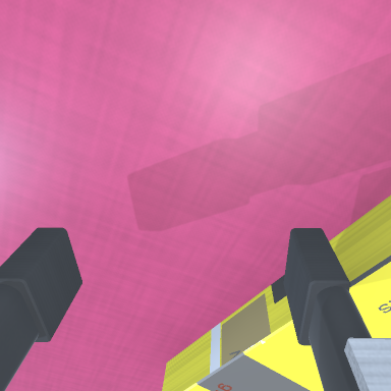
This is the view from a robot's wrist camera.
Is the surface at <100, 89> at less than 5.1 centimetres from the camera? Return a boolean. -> false
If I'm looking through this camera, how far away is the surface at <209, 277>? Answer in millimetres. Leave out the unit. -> 140
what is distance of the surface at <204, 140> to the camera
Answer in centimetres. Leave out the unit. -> 10.6
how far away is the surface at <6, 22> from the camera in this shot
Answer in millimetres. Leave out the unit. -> 93
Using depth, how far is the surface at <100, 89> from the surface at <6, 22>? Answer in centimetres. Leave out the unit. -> 3.1
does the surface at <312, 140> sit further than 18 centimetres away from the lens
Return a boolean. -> false
